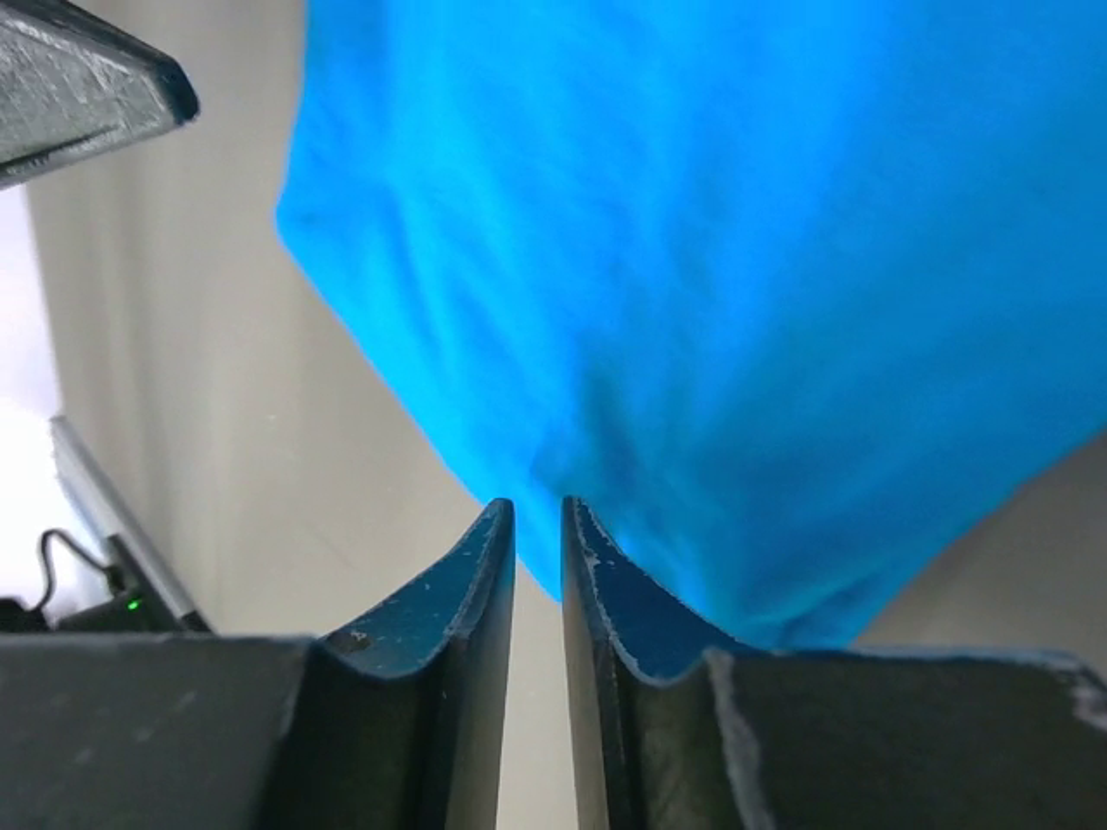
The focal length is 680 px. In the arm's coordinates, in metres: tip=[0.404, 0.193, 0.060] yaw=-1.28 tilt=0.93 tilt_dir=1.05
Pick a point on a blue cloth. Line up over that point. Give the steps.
Blue cloth: at (735, 272)
Going straight down, the gripper lands at: (609, 483)
Error right in the image ≈ 0.030 m
Error up in the image ≈ 0.052 m
Image right, in the arm's axes = (cos(yaw), sin(yaw)) = (cos(-1.28), sin(-1.28)) = (0.287, -0.958)
Image up, in the arm's axes = (-sin(yaw), cos(yaw)) = (0.958, 0.287)
Move = error right × image right + error up × image up = 0.030 × (0.287, -0.958) + 0.052 × (0.958, 0.287) = (0.058, -0.014) m
Goal = tip + move = (0.404, 0.193) + (0.058, -0.014) = (0.462, 0.179) m
Length of the move = √(0.058² + (-0.014)²) = 0.060 m
Lined up to begin with (within 0.02 m)? 0.060 ≥ 0.02, so no
